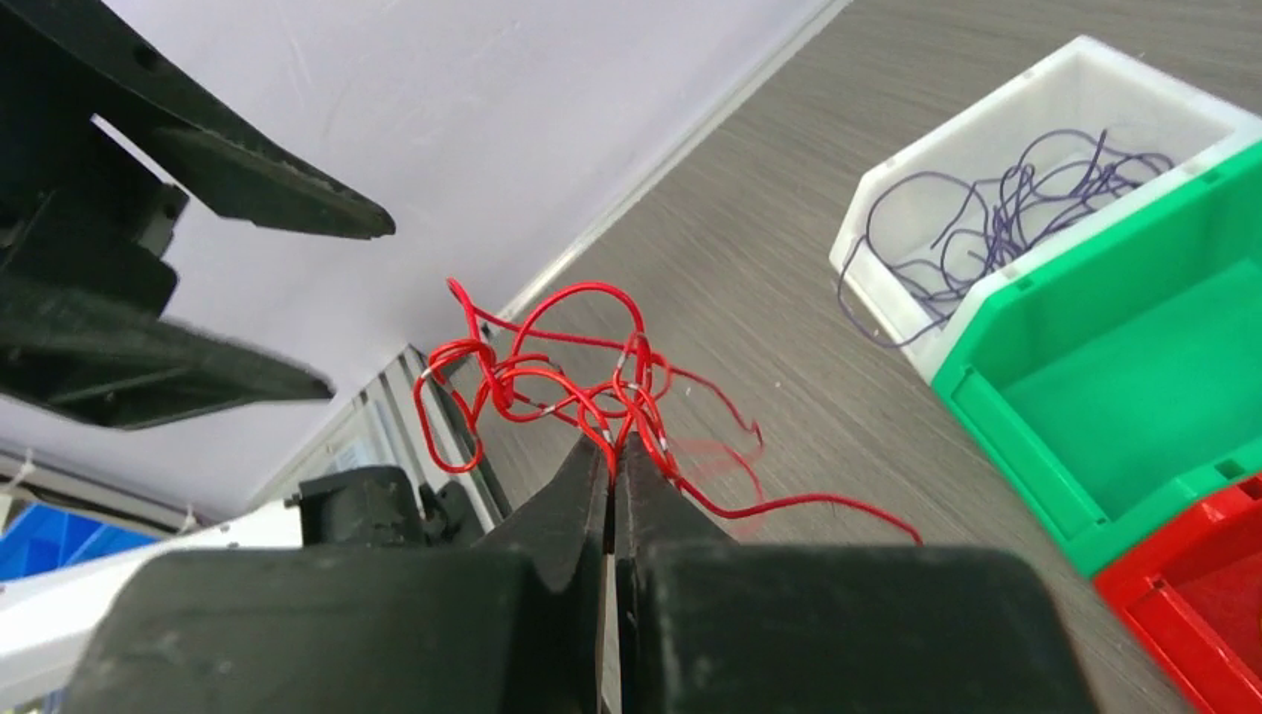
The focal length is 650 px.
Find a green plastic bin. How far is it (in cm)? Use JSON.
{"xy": [1097, 380], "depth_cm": 34.3}
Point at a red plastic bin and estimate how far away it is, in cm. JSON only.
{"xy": [1203, 549], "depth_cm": 24.8}
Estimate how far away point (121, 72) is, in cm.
17.8
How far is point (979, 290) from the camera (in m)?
0.322
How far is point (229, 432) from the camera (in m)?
0.661
